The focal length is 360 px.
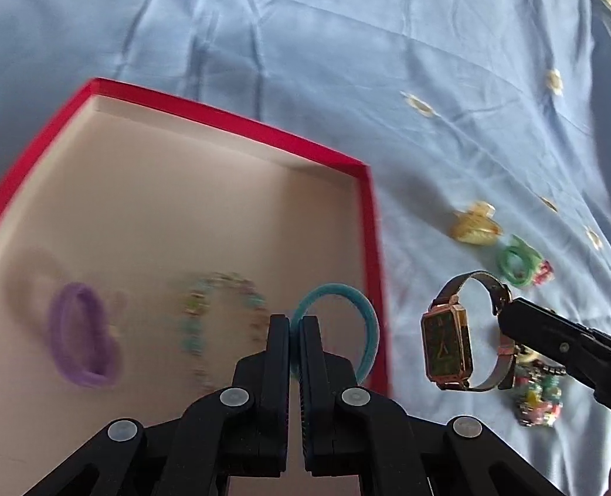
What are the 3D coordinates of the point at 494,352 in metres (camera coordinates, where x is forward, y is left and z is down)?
(0.229, -0.137, 0.077)

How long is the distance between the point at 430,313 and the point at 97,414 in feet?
0.50

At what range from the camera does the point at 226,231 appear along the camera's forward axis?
0.676ft

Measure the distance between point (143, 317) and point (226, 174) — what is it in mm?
111

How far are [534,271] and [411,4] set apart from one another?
37.2 cm

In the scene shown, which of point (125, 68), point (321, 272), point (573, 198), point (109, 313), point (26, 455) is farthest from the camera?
point (573, 198)

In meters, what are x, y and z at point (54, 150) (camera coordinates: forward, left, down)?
(0.175, 0.152, -0.058)

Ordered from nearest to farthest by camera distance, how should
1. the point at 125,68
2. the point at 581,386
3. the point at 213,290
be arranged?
the point at 213,290, the point at 581,386, the point at 125,68

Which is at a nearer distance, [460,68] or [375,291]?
[375,291]

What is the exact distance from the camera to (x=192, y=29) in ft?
1.05

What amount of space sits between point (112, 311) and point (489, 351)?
24.0cm

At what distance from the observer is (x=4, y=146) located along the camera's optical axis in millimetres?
182

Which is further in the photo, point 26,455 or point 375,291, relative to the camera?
point 375,291

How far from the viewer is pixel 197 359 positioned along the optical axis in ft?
0.52

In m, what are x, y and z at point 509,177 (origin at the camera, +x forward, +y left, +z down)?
(0.362, -0.234, -0.078)

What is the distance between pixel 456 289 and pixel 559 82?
0.57 meters

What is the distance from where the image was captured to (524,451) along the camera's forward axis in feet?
0.60

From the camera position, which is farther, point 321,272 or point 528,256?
point 528,256

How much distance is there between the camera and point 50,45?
25.3cm

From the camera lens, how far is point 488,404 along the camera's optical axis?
200 millimetres

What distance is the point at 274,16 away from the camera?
348 mm

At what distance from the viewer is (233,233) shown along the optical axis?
0.21 metres

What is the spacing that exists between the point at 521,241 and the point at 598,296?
0.17m
